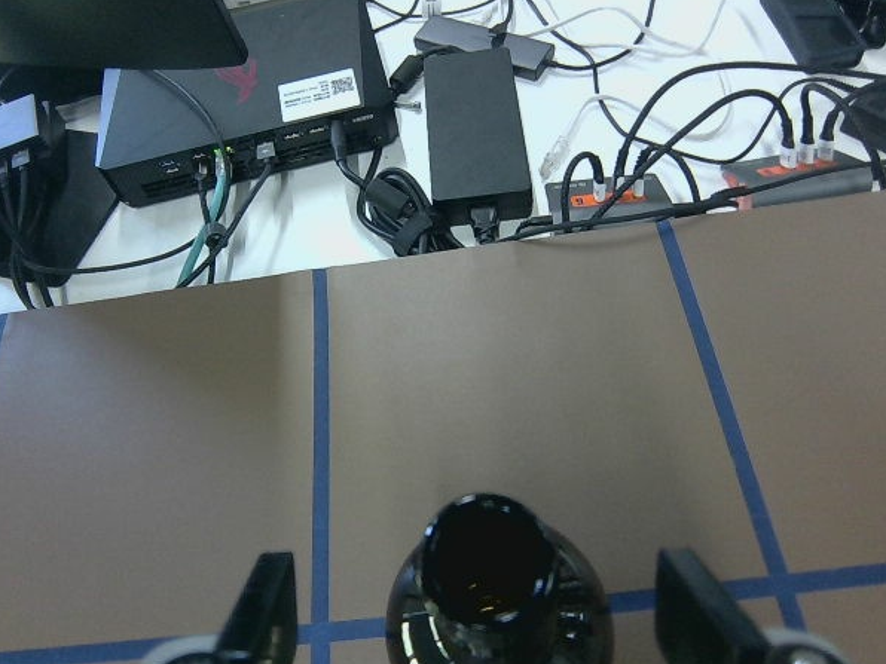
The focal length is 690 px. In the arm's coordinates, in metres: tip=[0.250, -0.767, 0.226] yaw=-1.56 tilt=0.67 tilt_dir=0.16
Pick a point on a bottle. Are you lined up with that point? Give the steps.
Bottle: pixel (495, 600)
Spot straight below the gripper: (472, 574)
Error right in the image ≈ 0.006 m
Error up in the image ≈ -0.010 m
Image right, in the arm's axes = (cos(yaw), sin(yaw)) = (cos(-1.56), sin(-1.56)) = (0.011, -1.000)
Image up, in the arm's axes = (-sin(yaw), cos(yaw)) = (1.000, 0.011)
Move = error right × image right + error up × image up = 0.006 × (0.011, -1.000) + (-0.010) × (1.000, 0.011) = (-0.010, -0.006) m
Goal = tip + move = (0.250, -0.767) + (-0.010, -0.006) = (0.240, -0.773) m
Distance to move = √((-0.010)² + (-0.006)²) = 0.012 m
Lined up (within 0.02 m)? 0.012 < 0.02, so yes
